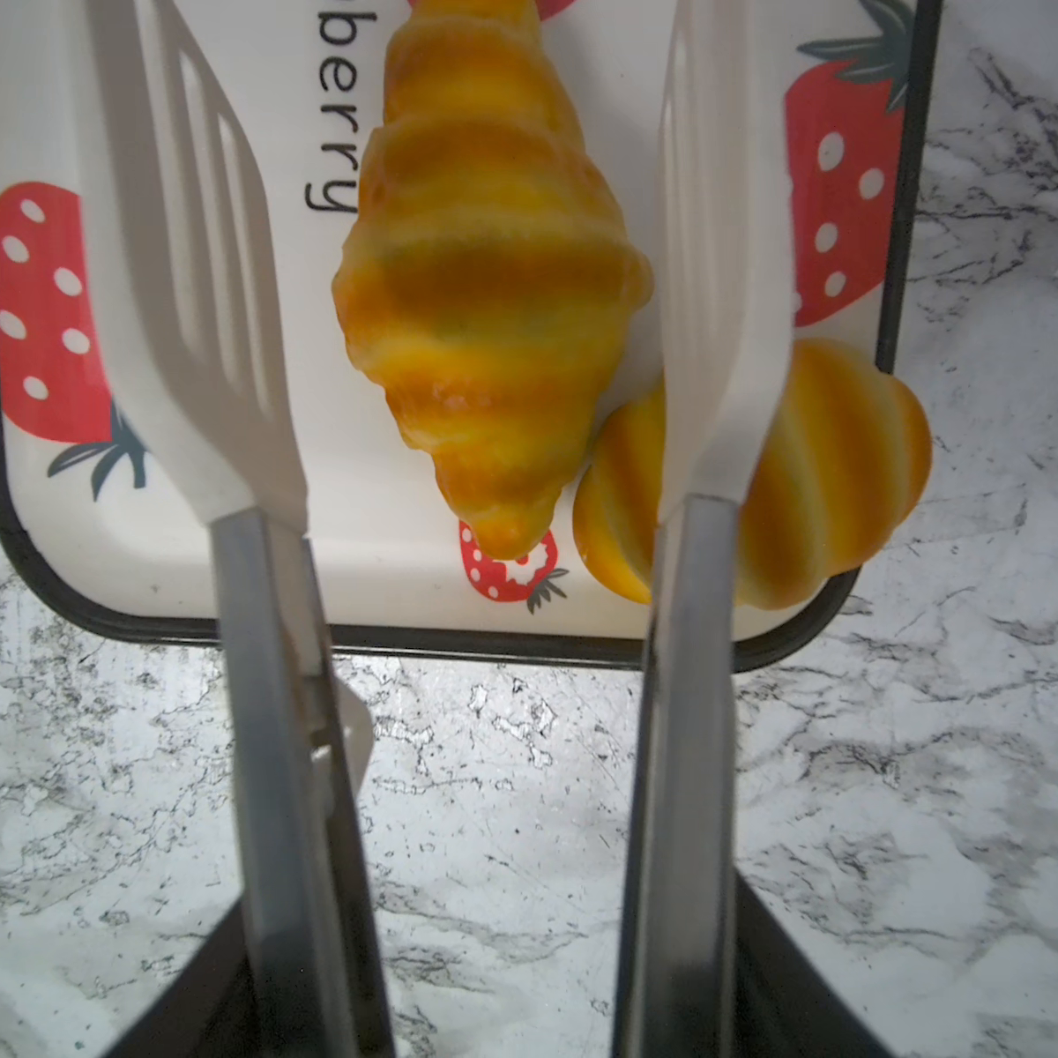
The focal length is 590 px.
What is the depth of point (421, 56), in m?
0.14
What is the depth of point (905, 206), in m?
0.16
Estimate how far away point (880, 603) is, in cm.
19.5
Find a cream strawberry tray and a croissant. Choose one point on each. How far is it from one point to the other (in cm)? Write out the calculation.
Cream strawberry tray: at (103, 538), depth ≈ 19.3 cm
Croissant: at (491, 284), depth ≈ 13.3 cm
Difference across the image ≈ 13.9 cm
Depth difference = 19.3 − 13.3 = 6.0 cm
Distance = √(difference across the image² + depth difference²) = √(13.9² + 6.0²) = 15.1 cm
